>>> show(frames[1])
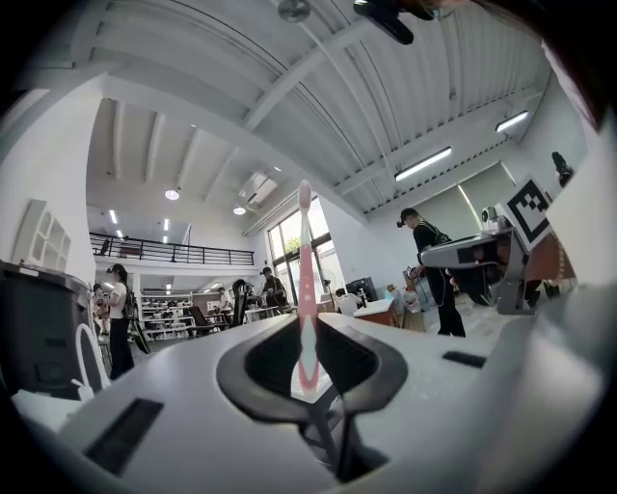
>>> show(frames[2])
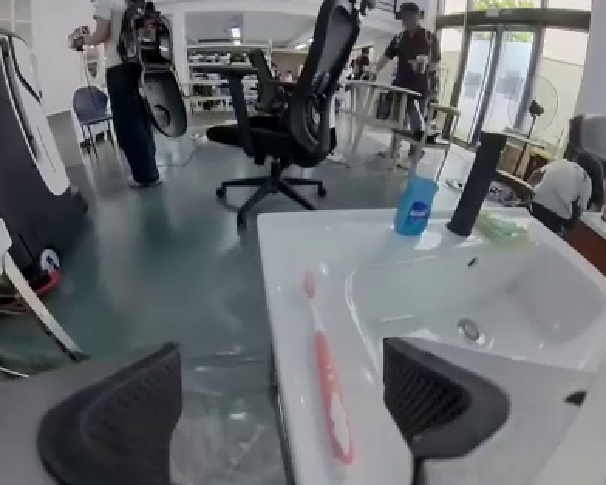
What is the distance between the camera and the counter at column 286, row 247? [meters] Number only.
0.31
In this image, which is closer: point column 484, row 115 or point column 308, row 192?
point column 308, row 192
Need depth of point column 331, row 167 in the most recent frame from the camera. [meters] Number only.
2.02
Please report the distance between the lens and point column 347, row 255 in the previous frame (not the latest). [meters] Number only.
4.39
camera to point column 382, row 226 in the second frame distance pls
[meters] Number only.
0.37
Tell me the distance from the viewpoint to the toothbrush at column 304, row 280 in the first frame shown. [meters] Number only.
0.11
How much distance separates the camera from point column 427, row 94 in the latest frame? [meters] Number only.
1.79
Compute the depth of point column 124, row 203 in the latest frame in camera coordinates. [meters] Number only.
1.24
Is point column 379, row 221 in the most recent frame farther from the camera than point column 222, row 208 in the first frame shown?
no
